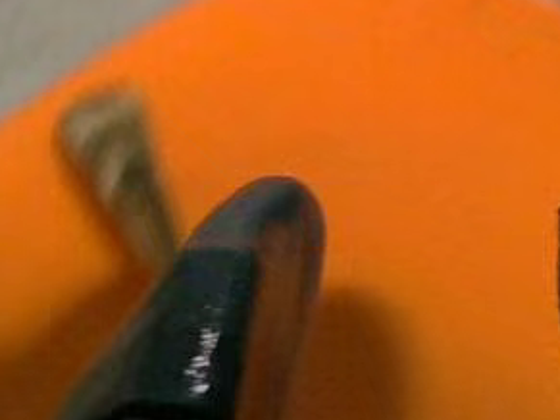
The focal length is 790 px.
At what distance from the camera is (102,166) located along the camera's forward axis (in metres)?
0.174

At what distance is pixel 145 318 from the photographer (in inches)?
2.82

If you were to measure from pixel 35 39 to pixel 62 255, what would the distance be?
103mm

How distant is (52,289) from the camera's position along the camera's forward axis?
0.524 feet

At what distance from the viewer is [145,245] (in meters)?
0.161

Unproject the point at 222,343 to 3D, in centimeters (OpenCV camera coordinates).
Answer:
(-0.5, 1.1, 6.7)

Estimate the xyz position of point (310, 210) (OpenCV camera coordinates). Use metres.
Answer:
(0.004, 0.000, 0.103)

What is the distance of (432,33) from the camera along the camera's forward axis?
0.185m

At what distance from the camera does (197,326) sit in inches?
2.71

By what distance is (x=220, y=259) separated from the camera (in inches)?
3.02

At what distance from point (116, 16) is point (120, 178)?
3.57 inches

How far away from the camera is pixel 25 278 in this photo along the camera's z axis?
0.534ft

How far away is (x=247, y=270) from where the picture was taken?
0.075m

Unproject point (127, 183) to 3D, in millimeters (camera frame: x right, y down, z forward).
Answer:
(-32, -6, 170)
